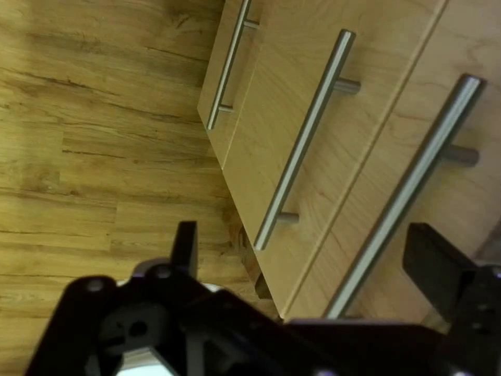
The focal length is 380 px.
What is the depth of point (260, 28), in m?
0.54
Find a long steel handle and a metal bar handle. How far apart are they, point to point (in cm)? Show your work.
Long steel handle: at (345, 39), depth ≈ 27.7 cm
Metal bar handle: at (243, 22), depth ≈ 54.9 cm
Gap across the image ≈ 14.7 cm
Depth gap = 54.9 − 27.7 = 27.2 cm
Total distance = √(gap across the image² + depth gap²) = √(14.7² + 27.2²) = 30.9 cm
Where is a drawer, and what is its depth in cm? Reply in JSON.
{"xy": [389, 24], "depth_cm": 26.8}
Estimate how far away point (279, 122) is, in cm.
41.6
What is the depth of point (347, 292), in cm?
24.4
